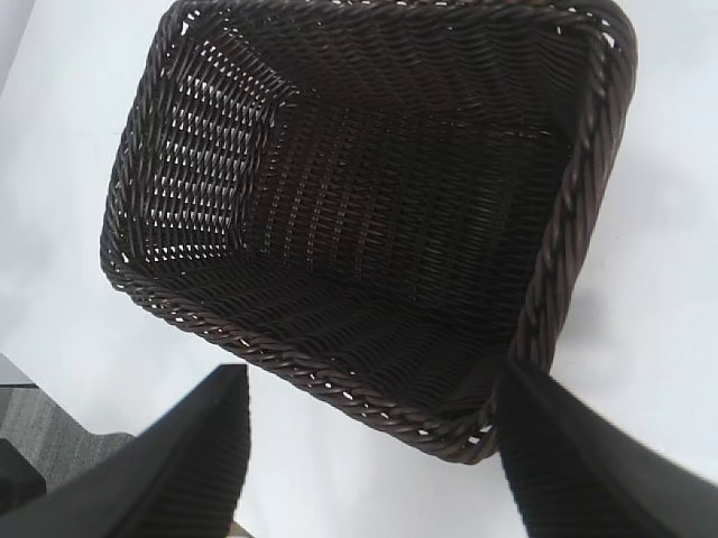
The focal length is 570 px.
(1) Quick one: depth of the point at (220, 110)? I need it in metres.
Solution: about 0.417 metres
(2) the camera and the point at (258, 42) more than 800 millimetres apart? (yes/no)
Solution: no
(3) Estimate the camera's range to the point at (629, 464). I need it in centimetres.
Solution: about 7.6 centimetres
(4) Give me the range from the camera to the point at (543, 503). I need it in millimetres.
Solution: about 95 millimetres
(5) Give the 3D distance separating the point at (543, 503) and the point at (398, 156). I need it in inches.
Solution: about 12.5 inches
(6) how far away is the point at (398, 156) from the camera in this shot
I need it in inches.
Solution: about 15.4 inches
